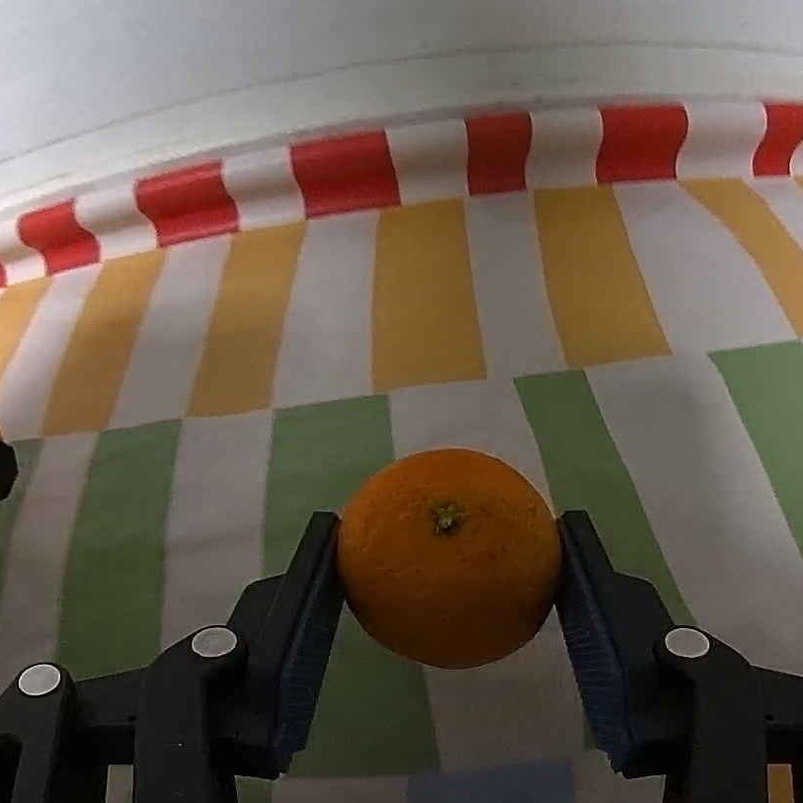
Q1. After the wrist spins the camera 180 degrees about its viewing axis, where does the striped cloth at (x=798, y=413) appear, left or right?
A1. left

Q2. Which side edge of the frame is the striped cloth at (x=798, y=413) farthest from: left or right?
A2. left

